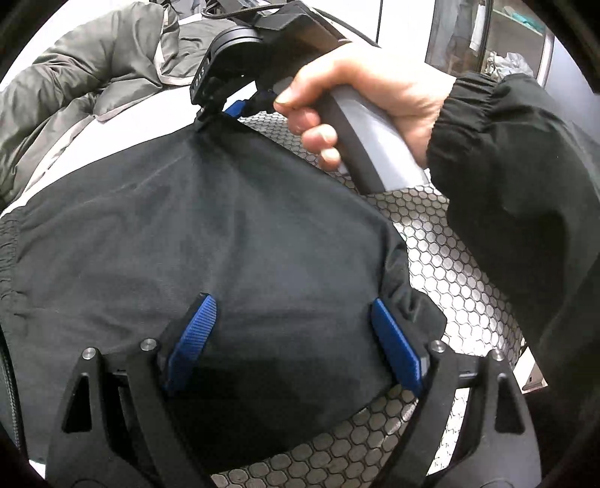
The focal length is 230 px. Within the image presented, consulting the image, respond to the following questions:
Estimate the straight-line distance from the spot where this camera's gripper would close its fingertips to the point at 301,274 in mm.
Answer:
15

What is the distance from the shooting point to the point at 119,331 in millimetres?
100

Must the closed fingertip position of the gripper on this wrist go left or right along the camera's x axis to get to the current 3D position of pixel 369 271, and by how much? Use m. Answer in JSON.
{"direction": "right", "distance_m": 0.043}

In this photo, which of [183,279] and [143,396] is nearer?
[143,396]

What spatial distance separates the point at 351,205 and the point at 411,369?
0.10 m

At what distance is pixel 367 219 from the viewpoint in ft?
0.45

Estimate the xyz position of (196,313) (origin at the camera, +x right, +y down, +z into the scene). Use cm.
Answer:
(-4.2, 3.2, 8.9)

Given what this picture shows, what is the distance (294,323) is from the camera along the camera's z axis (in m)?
0.11

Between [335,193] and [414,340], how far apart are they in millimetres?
103

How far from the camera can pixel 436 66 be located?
1.42 metres

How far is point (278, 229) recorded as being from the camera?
14.5 centimetres

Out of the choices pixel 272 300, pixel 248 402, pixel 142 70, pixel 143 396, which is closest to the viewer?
pixel 143 396

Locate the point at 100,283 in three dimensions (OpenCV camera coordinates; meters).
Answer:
(-0.133, 0.031, 0.115)

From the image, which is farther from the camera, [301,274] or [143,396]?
[301,274]

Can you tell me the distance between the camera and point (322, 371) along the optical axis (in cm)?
9.5

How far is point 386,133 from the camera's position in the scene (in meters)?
0.12

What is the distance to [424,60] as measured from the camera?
1.43 meters

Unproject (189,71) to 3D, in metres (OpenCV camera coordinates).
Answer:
(-0.292, -0.458, 0.471)

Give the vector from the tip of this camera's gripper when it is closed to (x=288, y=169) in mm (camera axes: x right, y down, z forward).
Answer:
(-4, -83, 31)

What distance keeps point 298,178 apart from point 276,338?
0.341 ft

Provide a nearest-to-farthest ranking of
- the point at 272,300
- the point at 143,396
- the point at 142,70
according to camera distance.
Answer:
1. the point at 143,396
2. the point at 272,300
3. the point at 142,70

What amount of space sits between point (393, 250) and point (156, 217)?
165 mm

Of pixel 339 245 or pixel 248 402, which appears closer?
pixel 248 402

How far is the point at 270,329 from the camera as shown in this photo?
0.11 m

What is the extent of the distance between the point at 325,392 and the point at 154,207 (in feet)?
0.56

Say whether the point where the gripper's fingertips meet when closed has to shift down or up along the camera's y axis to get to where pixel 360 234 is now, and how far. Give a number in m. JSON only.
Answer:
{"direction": "up", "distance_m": 0.037}

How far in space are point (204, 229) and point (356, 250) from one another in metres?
0.10
